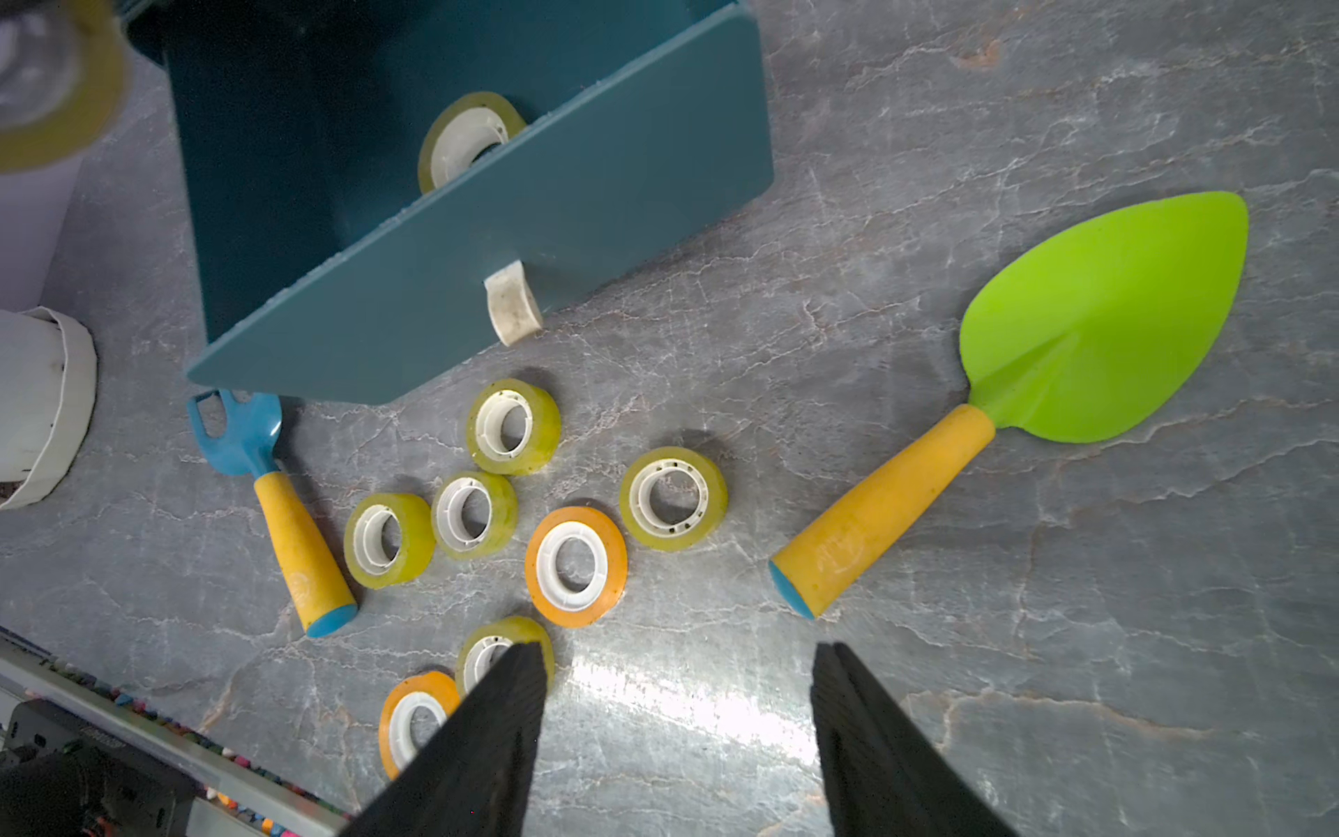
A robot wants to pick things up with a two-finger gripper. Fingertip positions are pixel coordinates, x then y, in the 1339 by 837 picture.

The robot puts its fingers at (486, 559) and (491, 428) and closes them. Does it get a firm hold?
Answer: No

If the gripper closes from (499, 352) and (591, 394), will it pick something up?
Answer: No

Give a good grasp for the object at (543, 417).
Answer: [[455, 435], [568, 485]]

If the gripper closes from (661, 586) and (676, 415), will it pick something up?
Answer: Yes

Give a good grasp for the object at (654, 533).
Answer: [[676, 428], [679, 574]]

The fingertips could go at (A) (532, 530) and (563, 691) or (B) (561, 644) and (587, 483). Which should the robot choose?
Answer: B

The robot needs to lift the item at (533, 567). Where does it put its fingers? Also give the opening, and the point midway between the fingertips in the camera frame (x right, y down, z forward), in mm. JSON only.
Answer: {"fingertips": [[563, 487], [592, 647]], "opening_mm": 75, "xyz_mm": [-48, 74, 239]}

